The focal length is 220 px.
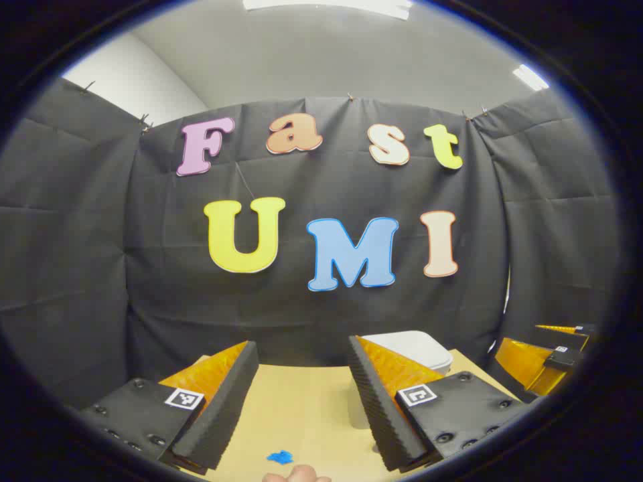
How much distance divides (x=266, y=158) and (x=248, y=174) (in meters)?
0.110

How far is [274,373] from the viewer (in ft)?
2.240

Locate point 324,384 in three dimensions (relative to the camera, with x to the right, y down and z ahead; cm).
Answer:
(3.1, 60.1, 62.8)

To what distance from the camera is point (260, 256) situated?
2.624 ft

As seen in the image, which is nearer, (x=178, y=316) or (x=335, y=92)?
(x=178, y=316)

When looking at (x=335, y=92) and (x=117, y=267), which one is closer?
(x=117, y=267)

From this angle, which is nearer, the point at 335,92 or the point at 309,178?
the point at 309,178

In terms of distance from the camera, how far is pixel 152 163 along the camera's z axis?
30.84 inches

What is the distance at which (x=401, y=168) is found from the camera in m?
0.812

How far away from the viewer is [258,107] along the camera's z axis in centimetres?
84.7

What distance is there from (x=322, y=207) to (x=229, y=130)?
626 millimetres

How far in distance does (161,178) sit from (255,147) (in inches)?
19.51

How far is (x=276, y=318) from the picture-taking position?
0.805m

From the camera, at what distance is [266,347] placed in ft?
2.600

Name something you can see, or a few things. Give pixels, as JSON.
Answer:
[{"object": "blue crumpled paper", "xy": [279, 457]}]

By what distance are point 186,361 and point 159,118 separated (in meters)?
1.896

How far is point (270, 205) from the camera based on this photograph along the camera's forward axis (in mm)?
819

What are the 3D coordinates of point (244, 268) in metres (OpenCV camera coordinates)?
(-0.297, 0.123, 0.789)
